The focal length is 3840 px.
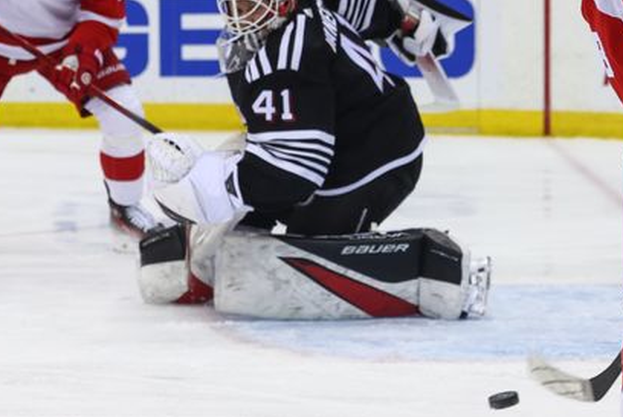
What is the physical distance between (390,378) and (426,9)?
2074 mm

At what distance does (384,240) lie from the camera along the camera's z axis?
781 centimetres

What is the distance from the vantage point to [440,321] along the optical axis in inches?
309

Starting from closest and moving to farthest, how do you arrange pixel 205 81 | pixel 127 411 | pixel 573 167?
pixel 127 411 < pixel 573 167 < pixel 205 81

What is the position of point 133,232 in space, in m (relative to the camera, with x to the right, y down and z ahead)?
(-0.48, 0.07, 10.34)

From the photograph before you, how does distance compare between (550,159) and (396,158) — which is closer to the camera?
(396,158)

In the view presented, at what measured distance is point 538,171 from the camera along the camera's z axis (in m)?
13.3

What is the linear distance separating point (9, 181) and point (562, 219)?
2578 mm

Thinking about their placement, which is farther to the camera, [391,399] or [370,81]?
[370,81]

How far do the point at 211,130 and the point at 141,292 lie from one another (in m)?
7.75

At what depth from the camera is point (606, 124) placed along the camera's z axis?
1524 cm

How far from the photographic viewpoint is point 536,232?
414 inches

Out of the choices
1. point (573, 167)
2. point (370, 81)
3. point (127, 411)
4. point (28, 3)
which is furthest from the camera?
point (573, 167)

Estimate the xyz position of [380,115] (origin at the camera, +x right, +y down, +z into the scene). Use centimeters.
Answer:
(14, -19, 801)

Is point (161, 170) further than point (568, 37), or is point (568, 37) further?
point (568, 37)

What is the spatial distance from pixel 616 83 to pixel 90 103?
530 cm

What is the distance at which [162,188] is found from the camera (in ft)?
24.2

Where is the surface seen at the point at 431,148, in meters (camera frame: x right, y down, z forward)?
(0.46, -0.23, 14.79)

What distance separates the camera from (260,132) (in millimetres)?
7486

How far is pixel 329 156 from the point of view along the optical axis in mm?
7549

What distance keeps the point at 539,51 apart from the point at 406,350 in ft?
27.8

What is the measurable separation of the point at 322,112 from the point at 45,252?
256 centimetres

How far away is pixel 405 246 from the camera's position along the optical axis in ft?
25.6
